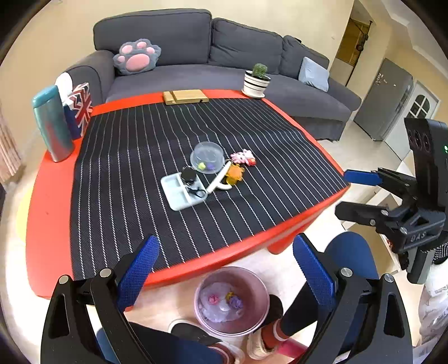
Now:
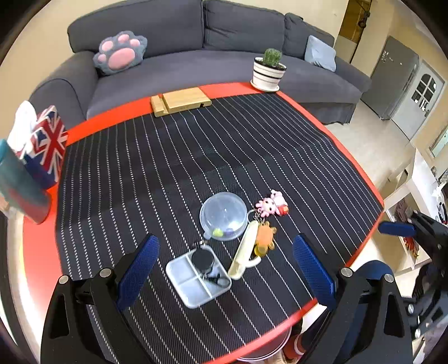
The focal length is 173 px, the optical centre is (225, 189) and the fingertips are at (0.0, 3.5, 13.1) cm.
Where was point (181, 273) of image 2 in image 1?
[171, 184]
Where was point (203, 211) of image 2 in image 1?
[194, 150]
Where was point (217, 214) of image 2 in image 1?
[203, 153]
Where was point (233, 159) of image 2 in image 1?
[219, 132]
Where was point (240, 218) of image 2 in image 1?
[218, 157]
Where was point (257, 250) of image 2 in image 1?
[228, 180]
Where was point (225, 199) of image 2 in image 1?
[209, 146]
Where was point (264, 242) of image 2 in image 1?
[234, 175]
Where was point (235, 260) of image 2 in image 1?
[211, 183]
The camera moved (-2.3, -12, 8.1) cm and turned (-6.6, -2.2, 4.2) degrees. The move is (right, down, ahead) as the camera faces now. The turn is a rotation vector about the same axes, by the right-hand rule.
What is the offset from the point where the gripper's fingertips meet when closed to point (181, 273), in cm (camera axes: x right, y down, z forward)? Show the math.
Match in image 1: (171, 184)
Lens distortion: too large to triangulate
Depth by eye ≈ 16.6 cm
Right of the camera ≈ -4.8 cm
Down from the camera ≈ 9.0 cm
From the fingertips = (right, down, depth) − fingertips = (-4.8, 9.0, 16.6) − (0.0, 3.5, 13.1) = (-4.8, 5.5, 3.5) cm
Between the fingers? no
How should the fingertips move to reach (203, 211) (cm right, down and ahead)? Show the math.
Match in image 1: (194, 150)
Lens distortion: small
Without the rotation = (194, 150) rotated by (6.6, 2.2, -4.2) degrees = (196, 131)
Shift in y = 131 − 211 = -80 px
Pixels from centre = 131 − 189 = -58 px
Depth = (focal length × move down − pixels from centre × move ahead) ÷ shift = (173 × (-12) − (-58) × 8.1) ÷ (-80) = (-2076 − (-469.8)) ÷ (-80) = -1606.2 ÷ (-80) = 20.1 cm
Right of the camera = (x − centre x) × depth ÷ focal length = (203 − 225) × 20.1 ÷ 173 = -2.6 cm
Down from the camera = (y − centre y) × depth ÷ focal length = (211 − 189) × 20.1 ÷ 173 = 2.6 cm
From the fingertips = (right, down, depth) − fingertips = (-2.6, 2.6, 20.1) − (0.0, 3.5, 13.1) = (-2.6, -0.9, 7.0) cm
Between the fingers? no
